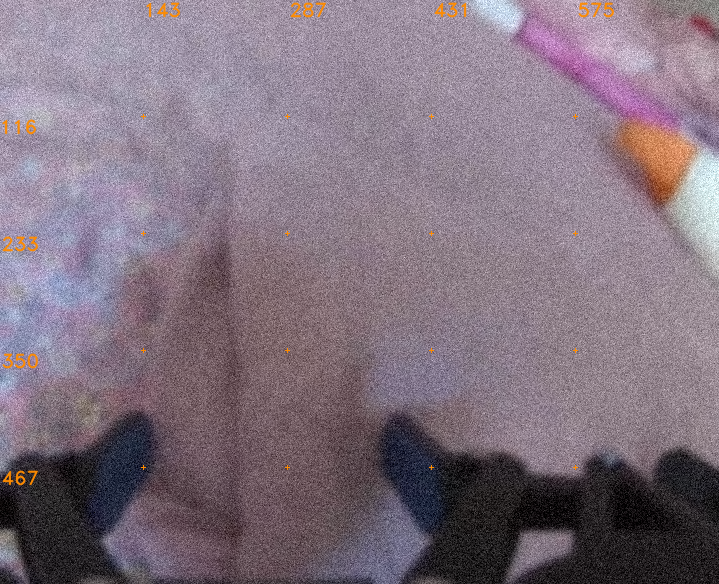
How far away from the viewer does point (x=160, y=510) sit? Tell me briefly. 15.6 cm from the camera.
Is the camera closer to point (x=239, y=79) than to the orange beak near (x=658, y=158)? yes
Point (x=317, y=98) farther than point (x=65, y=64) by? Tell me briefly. 11.3 cm farther.
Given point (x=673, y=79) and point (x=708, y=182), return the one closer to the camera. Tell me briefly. Point (x=708, y=182).
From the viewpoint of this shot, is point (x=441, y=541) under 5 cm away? no
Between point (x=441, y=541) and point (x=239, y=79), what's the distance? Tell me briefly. About 35.6 cm apart.
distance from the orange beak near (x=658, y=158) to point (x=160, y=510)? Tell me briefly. Somewhere around 69.8 cm.
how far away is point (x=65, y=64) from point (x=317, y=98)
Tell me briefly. About 18.3 cm.
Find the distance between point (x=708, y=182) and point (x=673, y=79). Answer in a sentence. I get 63.9 cm.
